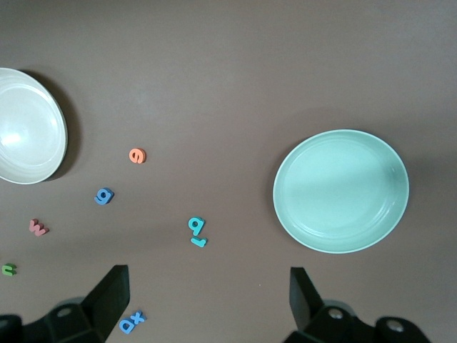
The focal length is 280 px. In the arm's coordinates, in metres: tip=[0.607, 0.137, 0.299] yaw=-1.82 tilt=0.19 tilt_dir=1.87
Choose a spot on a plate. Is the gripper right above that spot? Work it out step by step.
Plate: at (341, 186)
Going straight down, the gripper lands at: (251, 170)
Error right in the picture ≈ 0.143 m
Error up in the picture ≈ -0.022 m
Picture right, in the arm's axes = (cos(yaw), sin(yaw)) = (cos(-1.82), sin(-1.82)) = (-0.247, -0.969)
Picture up, in the arm's axes = (-sin(yaw), cos(yaw)) = (0.969, -0.247)
Move = error right · picture right + error up · picture up = 0.143 · (-0.247, -0.969) + (-0.022) · (0.969, -0.247) = (-0.057, -0.133) m
Target = tip + move = (0.607, 0.137) + (-0.057, -0.133) = (0.550, 0.004) m
Distance to move = √((-0.057)² + (-0.133)²) = 0.145 m
Lined up (within 0.02 m)? 0.145 ≥ 0.02, so no
